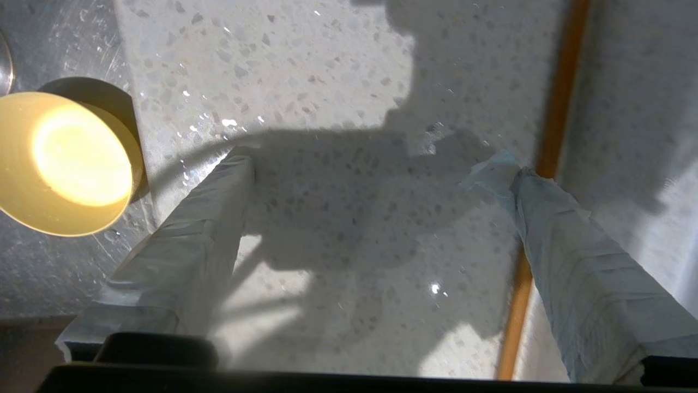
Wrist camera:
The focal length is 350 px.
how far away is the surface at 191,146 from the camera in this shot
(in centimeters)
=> 13.8 cm
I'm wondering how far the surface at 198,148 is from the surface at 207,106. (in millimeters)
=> 17 mm
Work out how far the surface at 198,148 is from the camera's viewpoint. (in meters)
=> 0.138 m
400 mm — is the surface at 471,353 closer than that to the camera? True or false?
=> true
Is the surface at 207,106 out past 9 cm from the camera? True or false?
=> true
